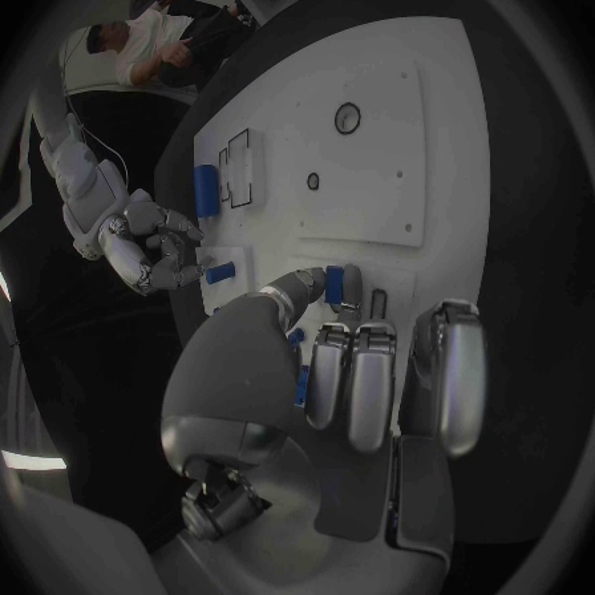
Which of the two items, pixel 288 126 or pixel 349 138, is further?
pixel 288 126

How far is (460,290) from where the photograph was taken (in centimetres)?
10.0

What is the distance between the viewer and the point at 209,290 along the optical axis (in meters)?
0.29

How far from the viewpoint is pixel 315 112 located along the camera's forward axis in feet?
0.41

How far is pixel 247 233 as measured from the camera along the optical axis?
0.723ft

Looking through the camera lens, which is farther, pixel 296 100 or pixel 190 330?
pixel 190 330

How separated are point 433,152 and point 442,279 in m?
0.07

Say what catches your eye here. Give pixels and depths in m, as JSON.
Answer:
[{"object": "board", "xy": [415, 144], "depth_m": 0.091}]

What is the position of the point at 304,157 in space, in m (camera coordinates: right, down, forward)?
(0.006, -0.100, 0.144)

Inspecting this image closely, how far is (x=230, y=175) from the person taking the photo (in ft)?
0.65

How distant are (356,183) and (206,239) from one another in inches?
10.26

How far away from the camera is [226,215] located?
24.0cm

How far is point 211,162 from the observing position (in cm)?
23.3

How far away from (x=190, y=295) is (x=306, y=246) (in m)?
0.38

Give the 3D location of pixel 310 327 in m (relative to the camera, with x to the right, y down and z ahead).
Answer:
(0.014, 0.026, 0.198)

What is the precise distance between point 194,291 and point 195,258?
80 mm

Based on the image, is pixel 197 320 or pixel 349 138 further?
pixel 197 320

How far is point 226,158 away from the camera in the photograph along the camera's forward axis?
0.19m
